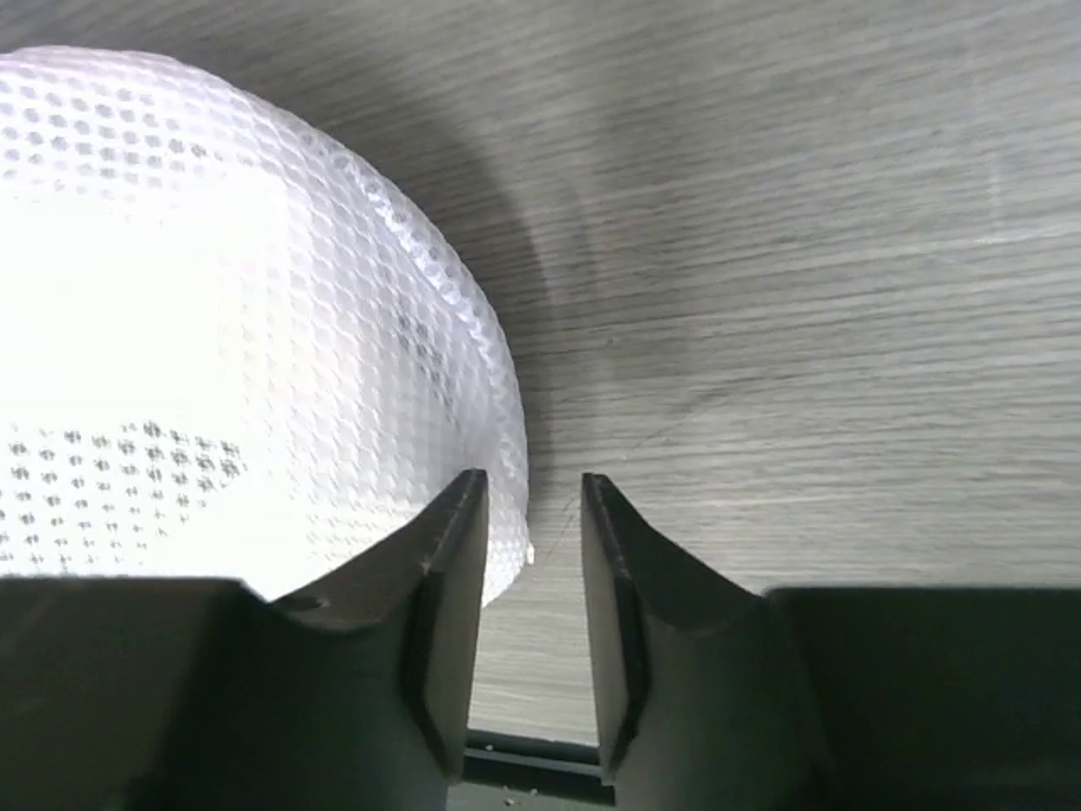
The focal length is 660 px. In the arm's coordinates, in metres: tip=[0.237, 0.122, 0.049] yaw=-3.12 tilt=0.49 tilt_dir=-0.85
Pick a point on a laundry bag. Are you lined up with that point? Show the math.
Laundry bag: at (257, 362)
Where the gripper would land: (579, 406)
Error right in the picture ≈ -0.053 m
Error up in the picture ≈ 0.029 m
Picture right, in the arm's axes = (cos(yaw), sin(yaw)) = (cos(-3.12), sin(-3.12)) = (-1.000, -0.022)
Picture up, in the arm's axes = (-sin(yaw), cos(yaw)) = (0.022, -1.000)
Move = error right · picture right + error up · picture up = -0.053 · (-1.000, -0.022) + 0.029 · (0.022, -1.000) = (0.054, -0.028) m
Goal = tip + move = (0.237, 0.122) + (0.054, -0.028) = (0.291, 0.094) m
Distance to move = √(0.054² + (-0.028)²) = 0.061 m
Lined up (within 0.02 m)? 0.061 ≥ 0.02, so no
